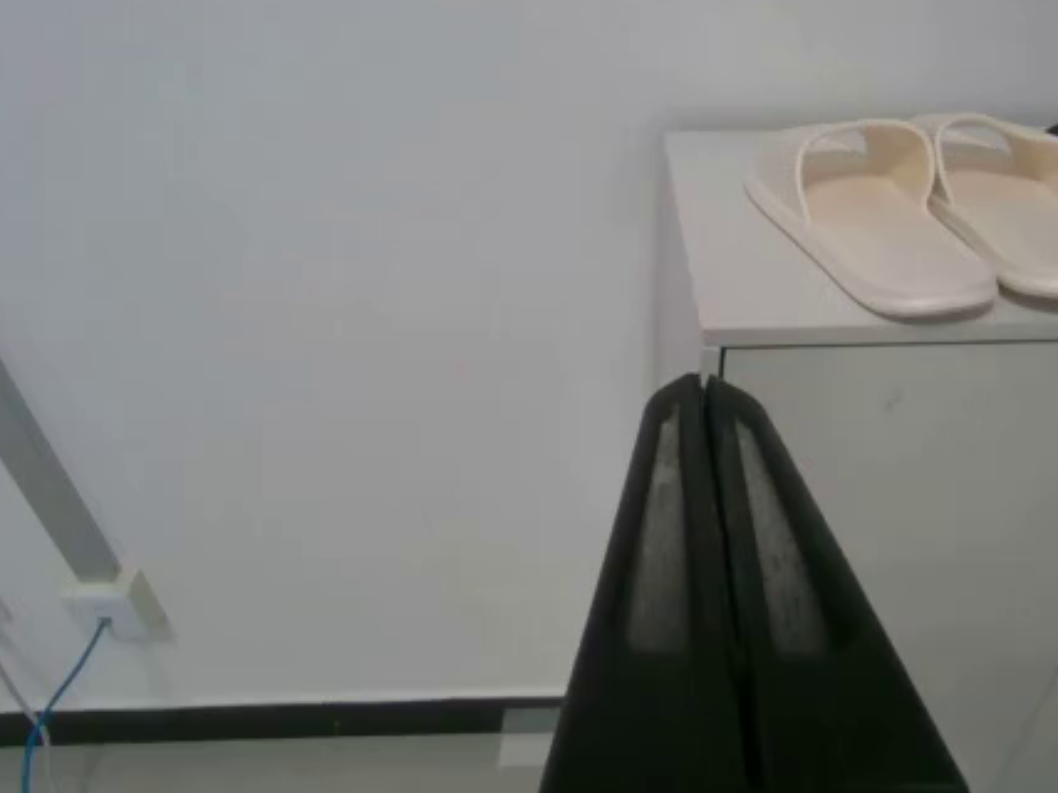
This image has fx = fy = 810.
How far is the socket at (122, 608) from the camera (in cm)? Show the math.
Real size ≈ 6.7 cm
Edge pixels: (79, 622), (155, 599)
Apparent size = √((155 - 79)² + (622 - 599)²) = 79 px
Depth = focal length × real size / apparent size = 810 × 6.7 / 79 = 68.7 cm
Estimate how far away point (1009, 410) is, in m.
0.336
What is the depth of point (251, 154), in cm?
48.6
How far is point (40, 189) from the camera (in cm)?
49.1
